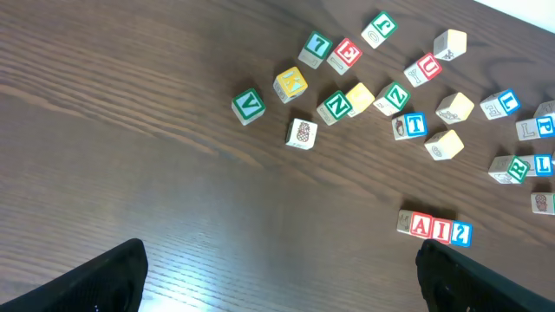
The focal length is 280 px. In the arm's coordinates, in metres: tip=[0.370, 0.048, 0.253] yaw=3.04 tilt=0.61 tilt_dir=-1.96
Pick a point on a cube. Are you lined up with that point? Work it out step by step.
Cube: at (290, 82)
Where the gripper would land if it went straight down: (237, 209)
Gap right in the image ≈ 0.059 m
Gap up in the image ≈ 0.156 m
Image right, in the arm's axes = (cos(yaw), sin(yaw)) = (cos(3.04), sin(3.04)) = (-0.995, 0.101)
Image up, in the arm's axes = (-sin(yaw), cos(yaw)) = (-0.101, -0.995)
Move = gap right * image right + gap up * image up = 0.059 * (-0.995, 0.101) + 0.156 * (-0.101, -0.995) = (-0.074, -0.149) m
Goal = tip + move = (0.370, 0.048) + (-0.074, -0.149) = (0.296, -0.101) m
Length of the move = sqrt((-0.074)^2 + (-0.149)^2) = 0.166 m
Lined up (within 0.02 m)? 0.166 >= 0.02, so no
